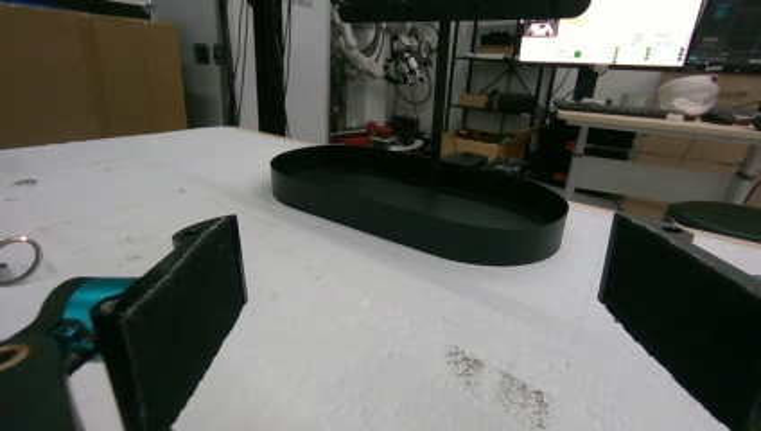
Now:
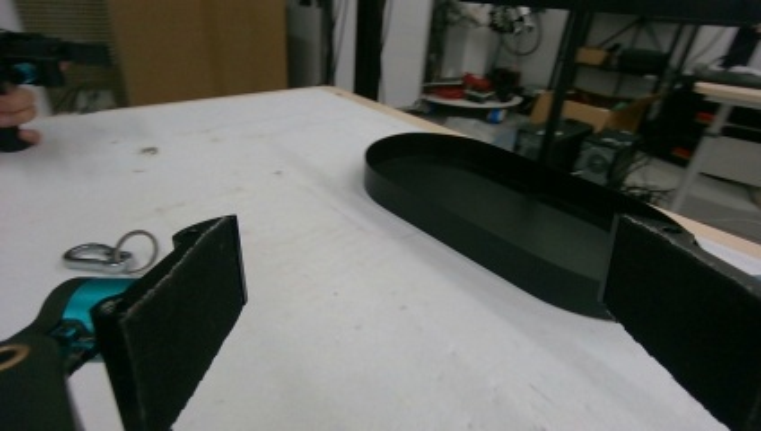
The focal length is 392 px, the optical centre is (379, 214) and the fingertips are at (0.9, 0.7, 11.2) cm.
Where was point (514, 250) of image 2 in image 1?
[417, 217]
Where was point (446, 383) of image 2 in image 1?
[363, 327]
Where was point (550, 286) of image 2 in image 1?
[453, 246]
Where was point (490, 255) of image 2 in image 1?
[399, 230]
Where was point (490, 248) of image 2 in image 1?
[396, 221]
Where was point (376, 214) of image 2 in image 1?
[285, 214]
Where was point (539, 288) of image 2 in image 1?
[443, 250]
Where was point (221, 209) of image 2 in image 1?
[118, 222]
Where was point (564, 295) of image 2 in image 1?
[465, 251]
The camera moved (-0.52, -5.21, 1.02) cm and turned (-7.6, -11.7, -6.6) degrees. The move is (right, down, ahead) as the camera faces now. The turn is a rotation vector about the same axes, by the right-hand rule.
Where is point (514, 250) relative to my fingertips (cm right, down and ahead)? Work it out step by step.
In image 1: (417, 217)
Lens distortion: small
With the camera's turn undone = (417, 217) rotated by (7.6, 11.7, 6.6) degrees = (504, 173)
Parallax in y = 173 - 250 = -77 px
Pixels from centre = 173 - 214 = -41 px
Depth = (focal length * move down - pixels from centre * move ahead) / parallax = (392 * (-5.21) - (-41) * 1.02) / (-77) = (-2042.32 - (-41.82)) / (-77) = -2000.5 / (-77) = 26.0 cm
Right of the camera = (x - centre x) * depth / focal length = (514 - 379) * 26.0 / 392 = 9.0 cm
Down from the camera = (y - centre y) * depth / focal length = (250 - 214) * 26.0 / 392 = 2.4 cm
From the fingertips = (right, down, depth) - fingertips = (9.0, 2.4, 26.0) - (0.9, 0.7, 11.2) = (8.1, 1.7, 14.8) cm
Between the fingers? no
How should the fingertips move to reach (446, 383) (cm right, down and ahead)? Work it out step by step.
In image 1: (363, 327)
Lens distortion: small
With the camera's turn undone = (363, 327) rotated by (7.6, 11.7, 6.6) degrees = (433, 275)
Parallax in y = 275 - 383 = -108 px
Pixels from centre = 275 - 214 = 61 px
Depth = (focal length * move down - pixels from centre * move ahead) / parallax = (392 * (-5.21) - 61 * 1.02) / (-108) = (-2042.32 - 62.22) / (-108) = -2104.54 / (-108) = 19.5 cm
Right of the camera = (x - centre x) * depth / focal length = (446 - 379) * 19.5 / 392 = 3.3 cm
Down from the camera = (y - centre y) * depth / focal length = (383 - 214) * 19.5 / 392 = 8.4 cm
From the fingertips = (right, down, depth) - fingertips = (3.3, 8.4, 19.5) - (0.9, 0.7, 11.2) = (2.4, 7.7, 8.3) cm
Between the fingers? no
